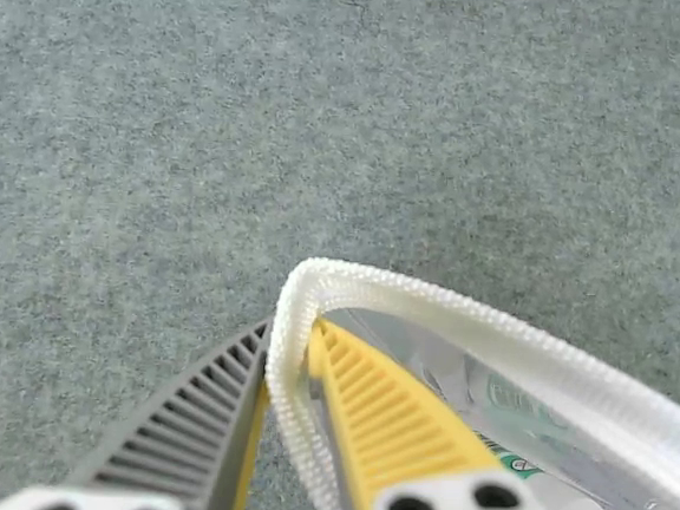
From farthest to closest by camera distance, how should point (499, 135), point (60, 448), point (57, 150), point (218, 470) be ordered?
point (499, 135) > point (57, 150) > point (60, 448) > point (218, 470)

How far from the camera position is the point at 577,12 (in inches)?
12.78

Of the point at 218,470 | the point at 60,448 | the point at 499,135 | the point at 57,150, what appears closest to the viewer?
the point at 218,470

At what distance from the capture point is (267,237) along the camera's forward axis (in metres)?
0.264

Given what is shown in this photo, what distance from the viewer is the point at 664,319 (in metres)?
0.291

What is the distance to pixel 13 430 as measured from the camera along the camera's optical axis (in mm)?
229

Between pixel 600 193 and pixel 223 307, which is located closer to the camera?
pixel 223 307

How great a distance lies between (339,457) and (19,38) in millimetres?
277

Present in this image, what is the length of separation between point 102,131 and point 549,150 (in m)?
0.237

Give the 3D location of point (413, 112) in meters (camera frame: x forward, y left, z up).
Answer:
(0.293, -0.040, 0.077)

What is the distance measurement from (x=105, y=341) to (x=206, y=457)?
178 mm

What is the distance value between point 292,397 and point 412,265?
16.5cm

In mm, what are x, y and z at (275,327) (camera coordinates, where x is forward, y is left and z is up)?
(124, 15, -17)

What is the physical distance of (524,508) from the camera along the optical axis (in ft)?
0.244

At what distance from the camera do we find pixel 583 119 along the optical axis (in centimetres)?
30.9

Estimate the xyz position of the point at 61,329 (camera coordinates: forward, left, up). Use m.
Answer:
(0.240, 0.126, -0.034)

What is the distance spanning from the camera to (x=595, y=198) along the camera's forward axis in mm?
300

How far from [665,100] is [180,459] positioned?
1.122ft

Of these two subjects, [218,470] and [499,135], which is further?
[499,135]

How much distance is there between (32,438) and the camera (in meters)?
0.229

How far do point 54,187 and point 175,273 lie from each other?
71 millimetres

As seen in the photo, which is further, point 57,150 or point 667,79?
point 667,79

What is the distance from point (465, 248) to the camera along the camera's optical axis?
281 millimetres
